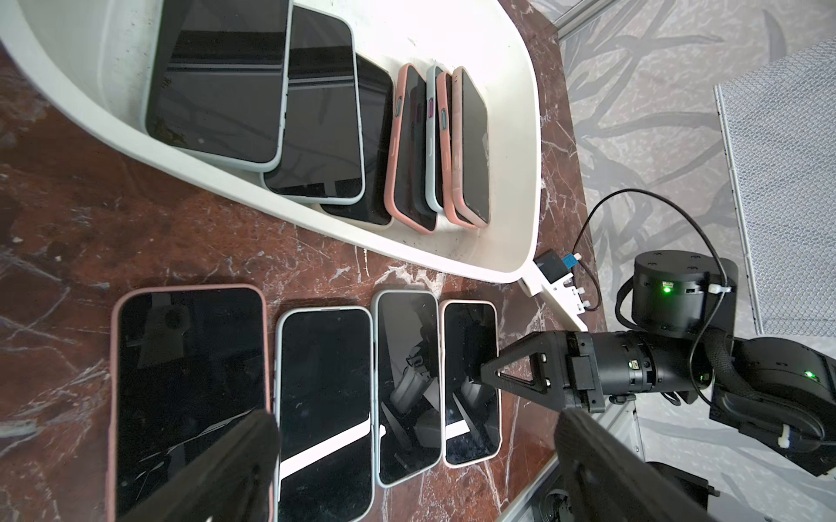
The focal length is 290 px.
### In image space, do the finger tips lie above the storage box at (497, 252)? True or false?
False.

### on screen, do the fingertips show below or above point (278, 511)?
In the frame, the fingertips are above point (278, 511).

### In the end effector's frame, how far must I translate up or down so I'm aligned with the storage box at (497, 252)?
You'd move 1.9 in down.

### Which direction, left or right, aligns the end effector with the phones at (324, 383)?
Confirmed: left.

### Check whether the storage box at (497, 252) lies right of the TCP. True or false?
true

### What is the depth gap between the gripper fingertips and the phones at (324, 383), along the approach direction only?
Roughly 3.6 in ahead of the tips.

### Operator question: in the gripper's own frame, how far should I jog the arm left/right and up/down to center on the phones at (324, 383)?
It's 2.7 in left and 3.4 in down.

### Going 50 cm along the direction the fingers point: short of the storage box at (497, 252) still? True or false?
false

